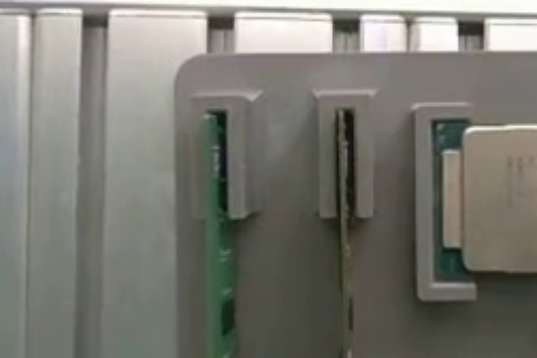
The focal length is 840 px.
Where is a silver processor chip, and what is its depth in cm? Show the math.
Pixel: (523, 171)
Edge pixels: (526, 126), (526, 271)
Apparent span = 271 - 126 = 145 px
Real span ~ 4.3 cm
Depth = focal length * real span / apparent span = 840 * 4.3 / 145 = 24.9 cm
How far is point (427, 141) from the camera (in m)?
0.250
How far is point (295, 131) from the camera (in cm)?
26.0
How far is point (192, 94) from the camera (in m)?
0.261
